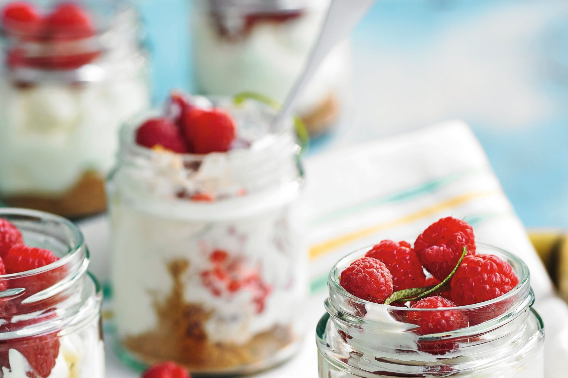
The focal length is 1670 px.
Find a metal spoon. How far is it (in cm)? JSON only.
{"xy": [339, 20], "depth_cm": 62.7}
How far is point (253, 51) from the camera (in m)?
0.790
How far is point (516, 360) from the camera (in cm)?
49.4
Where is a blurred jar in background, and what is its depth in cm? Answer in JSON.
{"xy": [266, 21], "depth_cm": 78.7}
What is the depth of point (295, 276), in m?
0.615
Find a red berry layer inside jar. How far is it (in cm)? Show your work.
Location: (432, 280)
Endpoints: (339, 278), (516, 283)
Size in the image = √((516 - 339)² + (283 - 278)²) = 177 px
Physical size ≈ 5.2 cm
Distance = focal length · physical size / size in the image = 1670 · 5.2 / 177 = 49.1 cm
